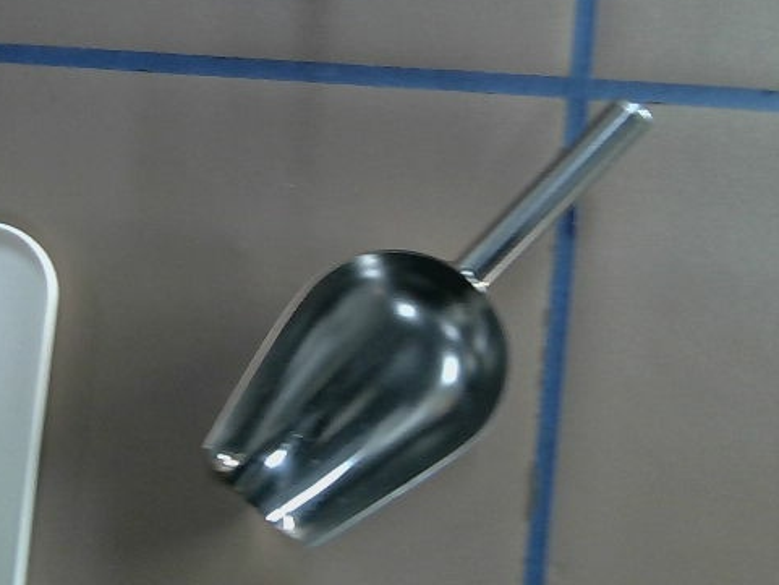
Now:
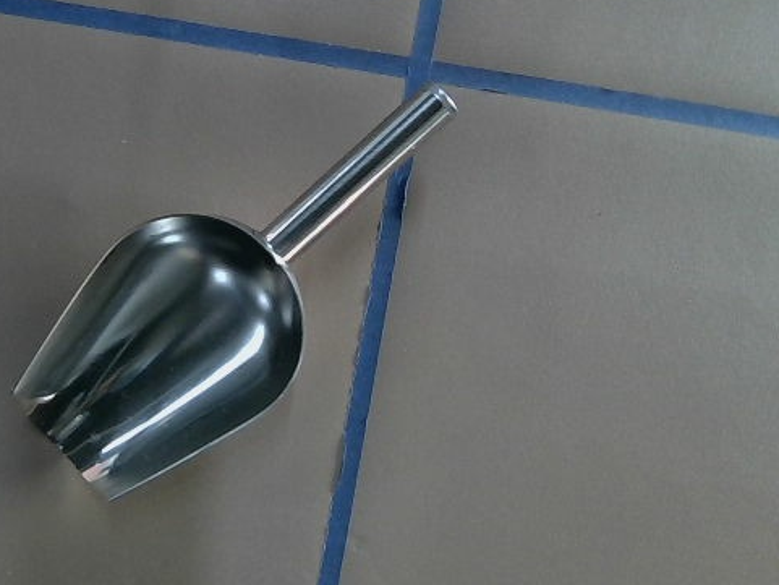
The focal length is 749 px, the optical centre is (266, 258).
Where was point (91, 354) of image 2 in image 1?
[282, 403]
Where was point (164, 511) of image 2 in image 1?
[357, 555]
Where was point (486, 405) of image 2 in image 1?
[680, 422]
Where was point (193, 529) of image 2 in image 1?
[389, 571]
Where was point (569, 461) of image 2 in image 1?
[771, 471]
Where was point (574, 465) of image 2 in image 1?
[777, 476]
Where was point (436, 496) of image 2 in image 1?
[637, 519]
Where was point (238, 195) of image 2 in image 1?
[406, 229]
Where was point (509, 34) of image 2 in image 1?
[665, 47]
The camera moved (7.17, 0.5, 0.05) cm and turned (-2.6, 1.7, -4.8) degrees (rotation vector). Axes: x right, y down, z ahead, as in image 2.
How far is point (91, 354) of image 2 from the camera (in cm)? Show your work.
Same point in image 1: (282, 403)
Lens distortion: small
Corrected for the turn = (282, 403) rotated by (2.6, -1.7, 4.8) degrees = (249, 368)
Parallax in x = 249 − 91 = 158 px
Pixels from centre = 249 − 266 = -17 px
Depth = (focal length × move right − pixels from centre × move ahead) / parallax = (749 × 7.17 − (-17) × 0.05) / 158 = (5370.33 − (-0.85)) / 158 = 5371.18 / 158 = 34.0 cm
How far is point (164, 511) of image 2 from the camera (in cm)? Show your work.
Same point in image 1: (357, 555)
Lens distortion: small
Corrected for the turn = (357, 555) rotated by (2.6, -1.7, 4.8) degrees = (310, 521)
Parallax in x = 310 − 164 = 146 px
Pixels from centre = 310 − 266 = 44 px
Depth = (focal length × move right − pixels from centre × move ahead) / parallax = (749 × 7.17 − 44 × 0.05) / 146 = (5370.33 − 2.2) / 146 = 5368.13 / 146 = 36.8 cm
